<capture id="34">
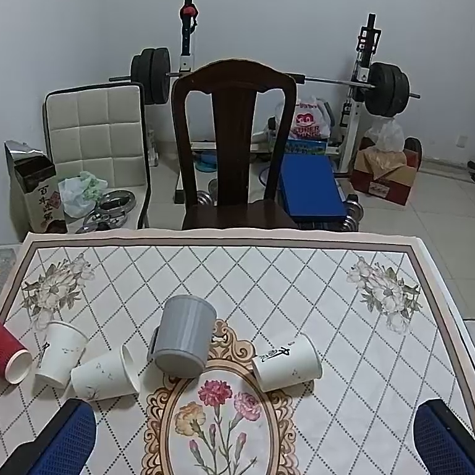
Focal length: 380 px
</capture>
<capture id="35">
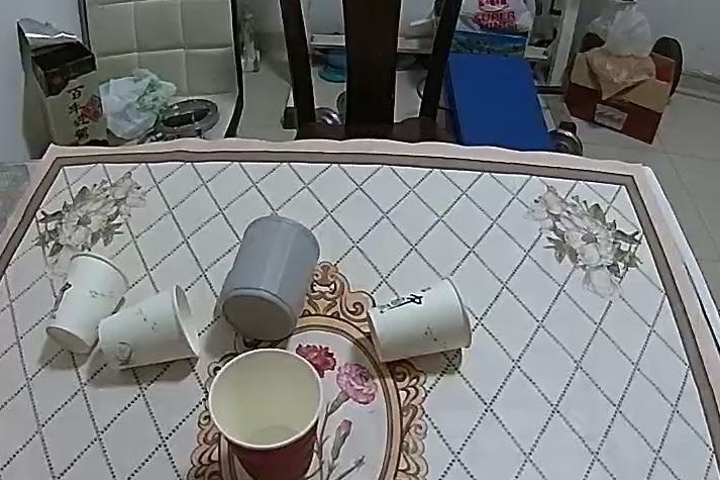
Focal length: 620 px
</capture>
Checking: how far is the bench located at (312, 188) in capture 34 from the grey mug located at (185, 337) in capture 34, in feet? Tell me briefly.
Roughly 5 feet.
